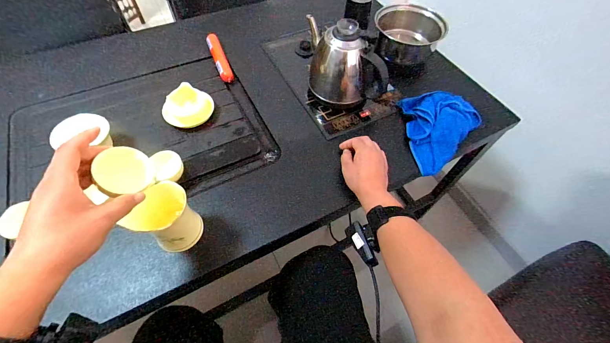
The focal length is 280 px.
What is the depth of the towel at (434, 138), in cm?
60.4
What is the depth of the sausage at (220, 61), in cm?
70.5
